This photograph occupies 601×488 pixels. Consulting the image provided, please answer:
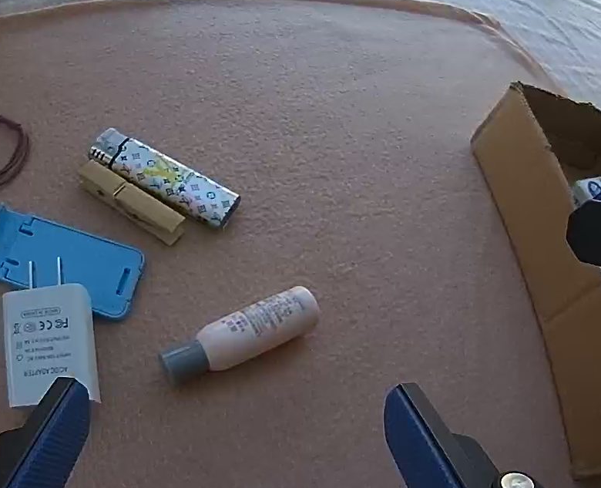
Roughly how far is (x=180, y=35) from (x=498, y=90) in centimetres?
29.6

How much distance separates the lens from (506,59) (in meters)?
0.465

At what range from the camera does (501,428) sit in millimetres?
229

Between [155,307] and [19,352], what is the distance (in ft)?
0.218

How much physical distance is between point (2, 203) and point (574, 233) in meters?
0.235

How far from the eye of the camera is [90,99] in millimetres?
254

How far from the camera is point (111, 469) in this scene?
161mm

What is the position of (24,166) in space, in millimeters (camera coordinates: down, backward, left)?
(-42, -217, 144)

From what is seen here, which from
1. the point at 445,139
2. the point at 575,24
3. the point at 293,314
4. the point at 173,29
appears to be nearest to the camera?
the point at 293,314

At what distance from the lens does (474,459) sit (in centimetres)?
8.3

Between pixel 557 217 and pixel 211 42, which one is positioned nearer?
pixel 557 217

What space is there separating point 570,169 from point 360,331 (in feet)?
0.937

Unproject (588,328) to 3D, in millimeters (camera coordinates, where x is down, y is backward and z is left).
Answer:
(46, -232, -166)

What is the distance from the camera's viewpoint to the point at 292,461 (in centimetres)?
18.8

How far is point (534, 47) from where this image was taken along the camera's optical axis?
0.537 m

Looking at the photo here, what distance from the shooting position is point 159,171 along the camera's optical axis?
230mm

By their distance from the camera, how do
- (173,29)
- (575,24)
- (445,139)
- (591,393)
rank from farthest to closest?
1. (575,24)
2. (445,139)
3. (173,29)
4. (591,393)

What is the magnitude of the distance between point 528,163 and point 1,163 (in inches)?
12.42

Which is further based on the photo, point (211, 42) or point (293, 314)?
point (211, 42)

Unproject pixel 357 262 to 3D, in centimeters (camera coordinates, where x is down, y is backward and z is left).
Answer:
(1.0, -25.3, -3.1)

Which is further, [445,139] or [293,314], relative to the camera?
[445,139]

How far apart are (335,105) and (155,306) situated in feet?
0.622

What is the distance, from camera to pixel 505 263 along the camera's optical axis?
29.3 cm
